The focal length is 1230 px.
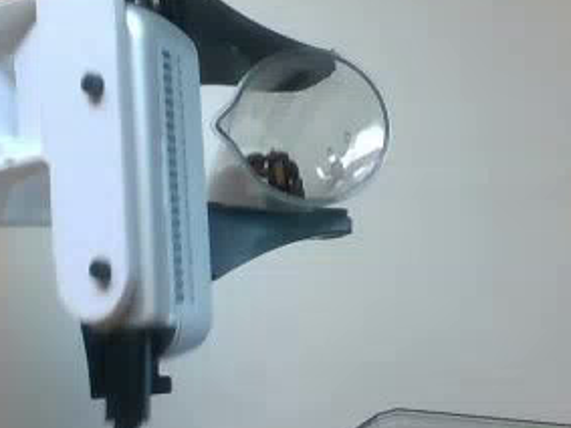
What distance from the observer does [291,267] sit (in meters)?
1.285

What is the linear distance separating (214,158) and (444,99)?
2.698 feet

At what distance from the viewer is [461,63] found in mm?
1185

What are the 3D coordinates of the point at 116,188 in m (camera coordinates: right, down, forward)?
(-0.040, -0.006, 0.293)

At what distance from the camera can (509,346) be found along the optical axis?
3.864ft

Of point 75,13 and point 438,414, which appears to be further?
point 438,414

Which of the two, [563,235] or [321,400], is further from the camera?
[321,400]

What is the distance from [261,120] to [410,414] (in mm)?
138

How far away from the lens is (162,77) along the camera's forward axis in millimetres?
306

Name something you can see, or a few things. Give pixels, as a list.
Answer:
- glass (299, 144)

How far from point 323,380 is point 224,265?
2.982 ft

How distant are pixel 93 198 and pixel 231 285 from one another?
3.368 ft

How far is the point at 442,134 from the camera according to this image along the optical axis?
119.7cm

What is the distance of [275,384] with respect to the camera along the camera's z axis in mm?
1298

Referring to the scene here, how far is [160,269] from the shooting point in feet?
0.967

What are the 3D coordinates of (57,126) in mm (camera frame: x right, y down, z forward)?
(-58, -22, 311)

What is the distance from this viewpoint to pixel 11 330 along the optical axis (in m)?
1.446

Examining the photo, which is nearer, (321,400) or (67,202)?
(67,202)
